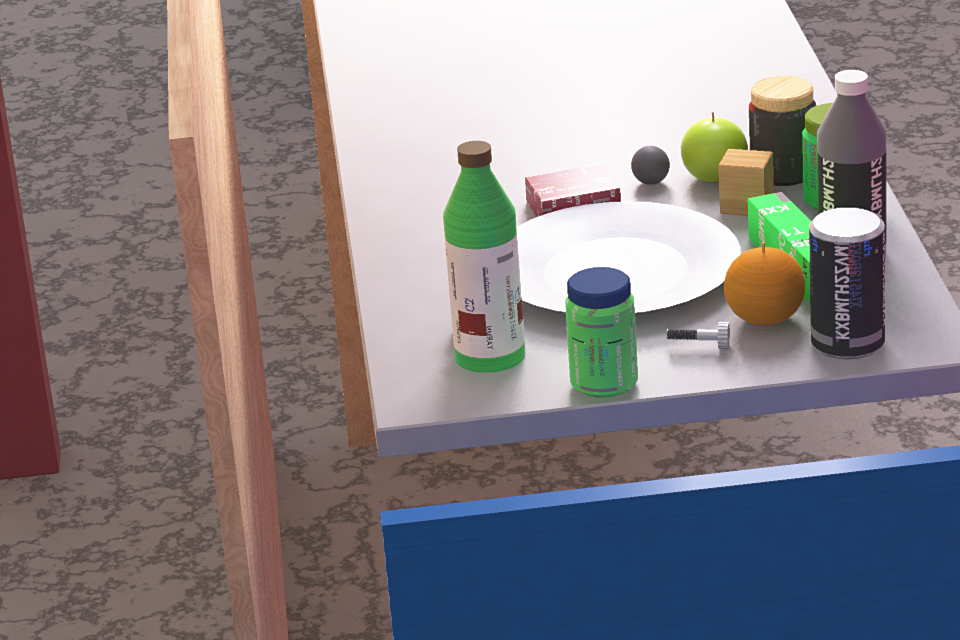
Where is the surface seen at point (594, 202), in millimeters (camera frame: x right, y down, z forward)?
(114, -117, 2780)

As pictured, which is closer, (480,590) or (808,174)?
(480,590)

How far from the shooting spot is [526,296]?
2612 millimetres

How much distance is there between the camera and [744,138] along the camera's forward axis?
2.825m

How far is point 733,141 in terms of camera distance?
9.216 ft

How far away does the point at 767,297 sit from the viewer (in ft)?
8.278

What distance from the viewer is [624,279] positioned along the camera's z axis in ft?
7.991

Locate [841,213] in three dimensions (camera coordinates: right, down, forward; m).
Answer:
(0.320, -0.094, 2.480)

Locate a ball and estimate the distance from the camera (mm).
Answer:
(650,165), 2824 mm

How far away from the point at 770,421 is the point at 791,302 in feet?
5.698

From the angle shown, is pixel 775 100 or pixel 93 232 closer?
pixel 775 100

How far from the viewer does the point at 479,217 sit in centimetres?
245.3

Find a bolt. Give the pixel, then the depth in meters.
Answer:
(704, 335), 2.525 meters

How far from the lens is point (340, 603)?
3891 mm

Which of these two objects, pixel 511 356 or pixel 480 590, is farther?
pixel 511 356

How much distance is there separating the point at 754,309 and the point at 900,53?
3.058 meters

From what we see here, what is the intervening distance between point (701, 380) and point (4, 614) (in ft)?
5.649

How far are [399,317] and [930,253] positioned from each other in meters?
2.249

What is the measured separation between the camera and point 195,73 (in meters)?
2.524
